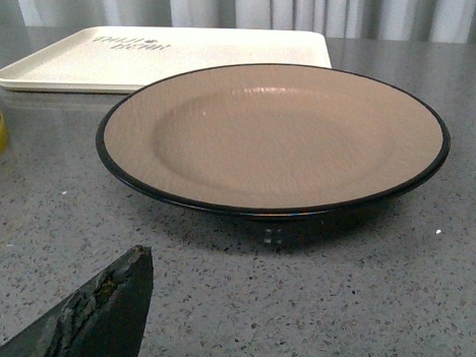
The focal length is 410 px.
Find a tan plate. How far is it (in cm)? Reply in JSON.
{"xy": [261, 141], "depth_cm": 30.1}
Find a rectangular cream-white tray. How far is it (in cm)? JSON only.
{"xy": [106, 60], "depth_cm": 54.5}
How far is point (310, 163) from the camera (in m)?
0.275
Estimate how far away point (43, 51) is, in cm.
52.9
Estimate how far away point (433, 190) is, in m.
0.285
